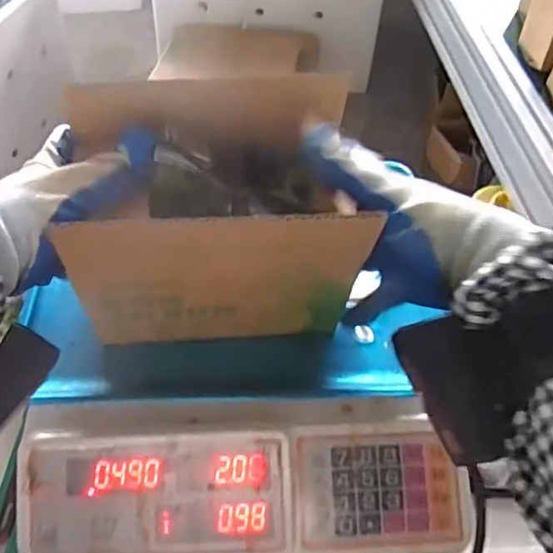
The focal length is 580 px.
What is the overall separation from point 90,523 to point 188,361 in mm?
134

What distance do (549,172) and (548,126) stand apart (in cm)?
7.6

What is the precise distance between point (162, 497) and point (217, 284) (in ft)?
0.587

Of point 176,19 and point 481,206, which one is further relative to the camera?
point 176,19

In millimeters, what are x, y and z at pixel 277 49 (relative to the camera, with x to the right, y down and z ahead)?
(3, -479, 1186)

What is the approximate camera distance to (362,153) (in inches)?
15.88

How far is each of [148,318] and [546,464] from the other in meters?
0.246

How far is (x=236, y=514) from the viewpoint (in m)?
0.430

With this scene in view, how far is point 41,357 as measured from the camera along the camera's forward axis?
0.306m

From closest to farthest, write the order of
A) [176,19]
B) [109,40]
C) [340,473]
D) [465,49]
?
1. [340,473]
2. [465,49]
3. [176,19]
4. [109,40]

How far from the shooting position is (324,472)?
1.432ft

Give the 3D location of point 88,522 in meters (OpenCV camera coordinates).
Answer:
(-0.134, 0.174, 0.414)

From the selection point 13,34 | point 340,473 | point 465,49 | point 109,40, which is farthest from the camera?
point 109,40

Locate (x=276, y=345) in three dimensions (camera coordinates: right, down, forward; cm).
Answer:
(-0.1, 5.4, 46.9)

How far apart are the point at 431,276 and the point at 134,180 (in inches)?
7.05

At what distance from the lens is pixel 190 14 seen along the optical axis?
3.973 feet

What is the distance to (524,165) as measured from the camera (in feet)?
2.251

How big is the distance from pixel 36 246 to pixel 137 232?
6.0 cm

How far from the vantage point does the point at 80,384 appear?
0.419m

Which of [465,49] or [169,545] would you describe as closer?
[169,545]

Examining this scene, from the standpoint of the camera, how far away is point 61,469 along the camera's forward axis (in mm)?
414

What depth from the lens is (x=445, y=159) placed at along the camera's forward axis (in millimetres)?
1126

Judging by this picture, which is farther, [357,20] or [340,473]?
[357,20]
